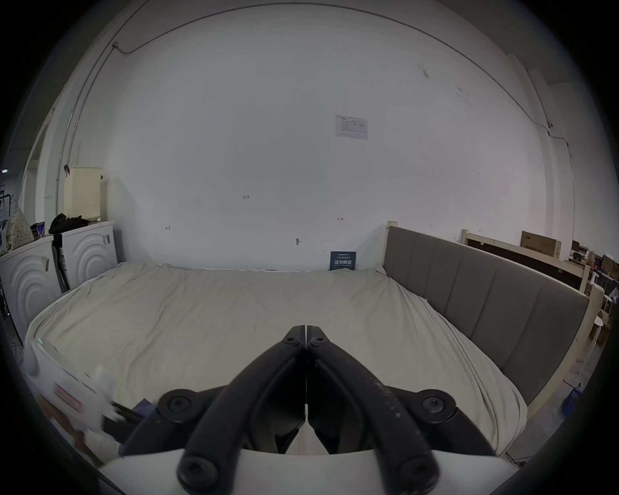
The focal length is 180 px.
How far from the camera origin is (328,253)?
3.993 feet

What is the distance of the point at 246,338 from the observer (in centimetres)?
50.1

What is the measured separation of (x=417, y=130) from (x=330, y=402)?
5.274ft

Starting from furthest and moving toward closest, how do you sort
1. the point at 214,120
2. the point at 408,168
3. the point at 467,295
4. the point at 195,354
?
the point at 408,168
the point at 214,120
the point at 467,295
the point at 195,354

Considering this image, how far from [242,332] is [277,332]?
11.3 centimetres

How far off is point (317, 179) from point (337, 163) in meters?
0.17

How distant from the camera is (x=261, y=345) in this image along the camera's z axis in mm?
479

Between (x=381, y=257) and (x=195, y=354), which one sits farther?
(x=381, y=257)

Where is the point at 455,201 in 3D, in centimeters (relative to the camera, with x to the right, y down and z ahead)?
(122.2, -39.4, 119.0)

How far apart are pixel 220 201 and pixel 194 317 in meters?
0.79

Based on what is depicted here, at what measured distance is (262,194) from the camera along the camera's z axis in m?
1.10

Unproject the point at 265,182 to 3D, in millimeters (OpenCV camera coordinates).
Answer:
(-277, -413, 1089)

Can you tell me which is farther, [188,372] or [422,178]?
[422,178]

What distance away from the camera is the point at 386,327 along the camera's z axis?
555mm

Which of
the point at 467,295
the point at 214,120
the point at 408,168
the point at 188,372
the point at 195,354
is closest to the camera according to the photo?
the point at 188,372

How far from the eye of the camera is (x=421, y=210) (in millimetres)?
1195

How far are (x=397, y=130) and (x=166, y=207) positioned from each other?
5.847 feet

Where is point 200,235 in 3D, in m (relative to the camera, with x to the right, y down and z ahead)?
(-0.758, -0.086, 1.124)

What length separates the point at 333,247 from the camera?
3.973 ft

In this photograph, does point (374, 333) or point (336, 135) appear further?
point (336, 135)

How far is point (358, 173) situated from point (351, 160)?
0.330ft

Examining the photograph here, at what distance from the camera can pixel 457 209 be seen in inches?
47.54

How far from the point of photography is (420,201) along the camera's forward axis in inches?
46.42
